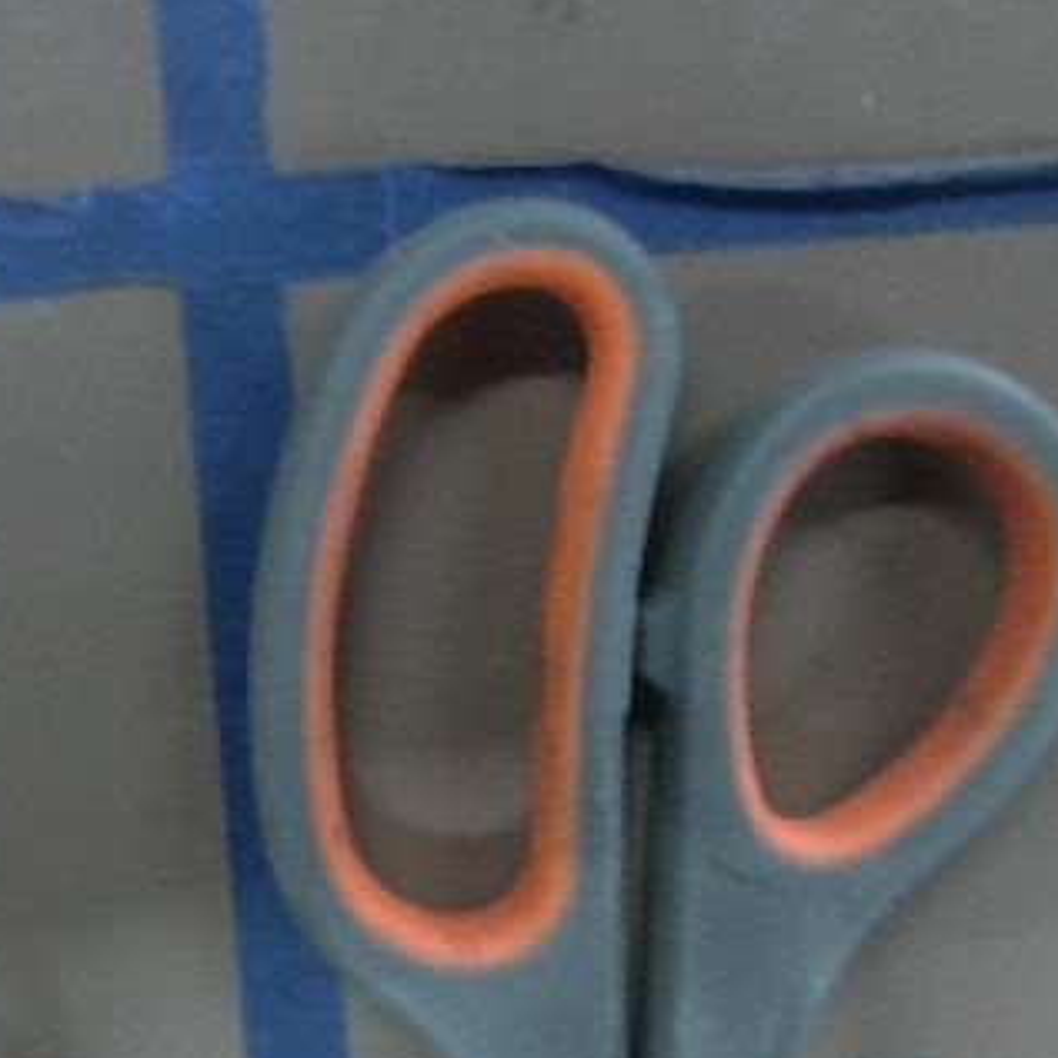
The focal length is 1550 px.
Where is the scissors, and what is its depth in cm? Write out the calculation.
Pixel: (619, 1036)
Endpoints: (259, 597), (872, 923)
Size in pixels = √((872 - 259)² + (923 - 597)²) = 694 px
Actual size ≈ 6.2 cm
Distance from the camera = focal length × actual size / size in pixels = 1550 × 6.2 / 694 = 13.8 cm
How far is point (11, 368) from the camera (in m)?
0.145
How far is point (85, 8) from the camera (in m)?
0.144
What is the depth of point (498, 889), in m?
0.150
